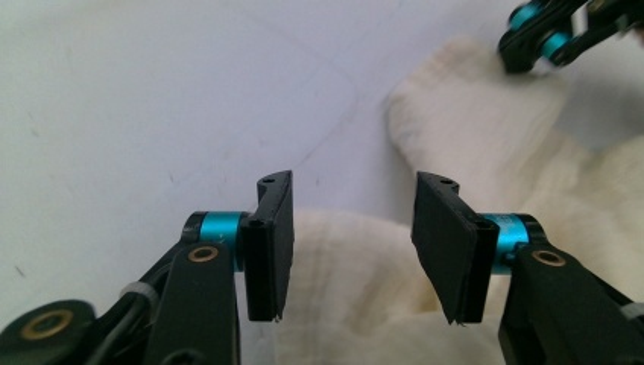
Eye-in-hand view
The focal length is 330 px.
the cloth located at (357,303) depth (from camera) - 0.14 metres
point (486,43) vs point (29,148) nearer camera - Point (29,148)
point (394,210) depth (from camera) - 0.17 metres
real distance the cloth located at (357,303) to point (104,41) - 0.21 metres
